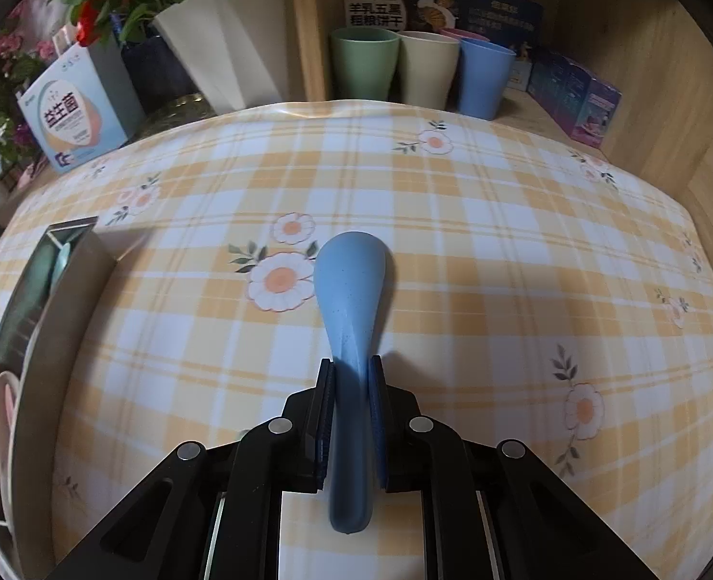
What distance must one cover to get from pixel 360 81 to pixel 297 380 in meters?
0.282

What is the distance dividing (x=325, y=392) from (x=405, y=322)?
0.061 m

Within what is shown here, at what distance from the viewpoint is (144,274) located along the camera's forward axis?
16.1 cm

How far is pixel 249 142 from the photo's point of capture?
0.758 feet

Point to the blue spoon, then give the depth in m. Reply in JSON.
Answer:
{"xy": [352, 287], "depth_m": 0.132}

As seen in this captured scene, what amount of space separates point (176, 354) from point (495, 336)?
16.5 centimetres

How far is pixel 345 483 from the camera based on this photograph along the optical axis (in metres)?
0.093

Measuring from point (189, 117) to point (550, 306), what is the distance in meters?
0.516

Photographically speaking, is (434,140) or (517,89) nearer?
(434,140)

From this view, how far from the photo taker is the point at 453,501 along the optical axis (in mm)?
49

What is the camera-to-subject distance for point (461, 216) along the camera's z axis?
180mm

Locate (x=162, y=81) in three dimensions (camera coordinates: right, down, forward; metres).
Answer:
(-0.360, -0.398, 0.362)

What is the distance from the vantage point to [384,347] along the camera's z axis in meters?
0.135

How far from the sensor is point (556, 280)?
153mm

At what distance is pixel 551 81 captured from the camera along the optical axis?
319mm

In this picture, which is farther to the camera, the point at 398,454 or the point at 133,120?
the point at 133,120

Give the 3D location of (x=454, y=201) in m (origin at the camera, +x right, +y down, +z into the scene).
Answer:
(0.067, -0.060, 0.188)

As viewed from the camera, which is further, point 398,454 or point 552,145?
point 552,145
